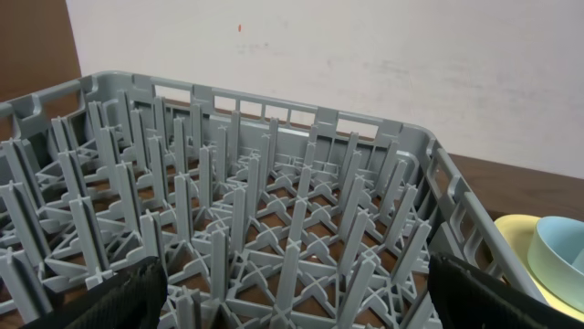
### The point at (382, 206) — depth?
Approx. 37.9cm

### Tell me if the point at (314, 97) is nearer to the camera than 30cm. Reply YES or NO.
NO

### The point at (567, 203) from the point at (88, 60), distance?
Approx. 95.1cm

### The point at (567, 203) or the point at (508, 266): which one is nearer the camera?
The point at (508, 266)

### Which is closer to where the photo was taken from, the point at (282, 17) or the point at (5, 266)?
The point at (5, 266)

### The point at (282, 17) is how far from the point at (314, 97)?
Approx. 15.5cm

